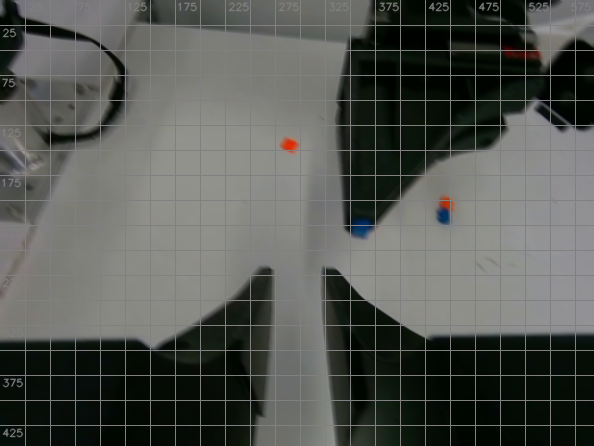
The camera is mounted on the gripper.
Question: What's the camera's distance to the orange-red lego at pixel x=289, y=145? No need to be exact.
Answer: It's roughly 44 cm from the lens.

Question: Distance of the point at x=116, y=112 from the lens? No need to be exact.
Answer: 43 cm.

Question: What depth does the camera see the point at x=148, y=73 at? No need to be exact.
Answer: 49 cm from the camera.

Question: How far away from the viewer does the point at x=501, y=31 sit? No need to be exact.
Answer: That's 18 cm.

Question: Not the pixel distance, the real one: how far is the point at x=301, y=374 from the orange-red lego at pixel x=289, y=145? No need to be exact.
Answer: It comes to 26 cm.

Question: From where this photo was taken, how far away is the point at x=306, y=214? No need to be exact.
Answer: The camera is 40 cm from the point at x=306, y=214.

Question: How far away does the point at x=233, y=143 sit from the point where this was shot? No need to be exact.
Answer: The depth is 44 cm.

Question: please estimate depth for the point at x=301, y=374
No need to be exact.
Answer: It's 32 cm away.

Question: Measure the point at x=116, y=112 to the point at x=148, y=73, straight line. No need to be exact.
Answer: approx 9 cm

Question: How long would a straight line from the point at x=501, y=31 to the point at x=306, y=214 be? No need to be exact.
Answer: I get 25 cm.

